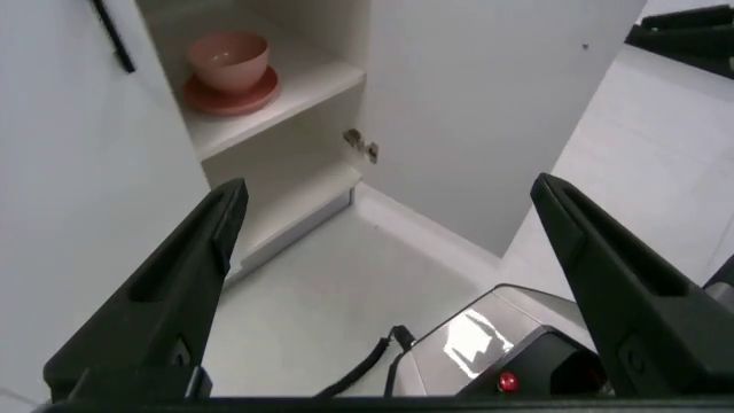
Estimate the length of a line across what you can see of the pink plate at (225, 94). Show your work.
Actual span ≈ 15.9 cm
Edges: (185, 99), (278, 88)
Span in the image = √((278 − 185)² + (99 − 88)²) = 94 px
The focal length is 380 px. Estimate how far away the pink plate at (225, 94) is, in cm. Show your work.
Depth = focal length × actual span ÷ span in the image = 380 × 15.9 ÷ 94 = 64.3 cm
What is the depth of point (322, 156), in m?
0.993
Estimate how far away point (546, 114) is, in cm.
57.8
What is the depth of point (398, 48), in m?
0.673
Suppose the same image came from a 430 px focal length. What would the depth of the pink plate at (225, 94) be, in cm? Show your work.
Depth = focal length × actual span ÷ span in the image = 430 × 15.9 ÷ 94 = 72.7 cm
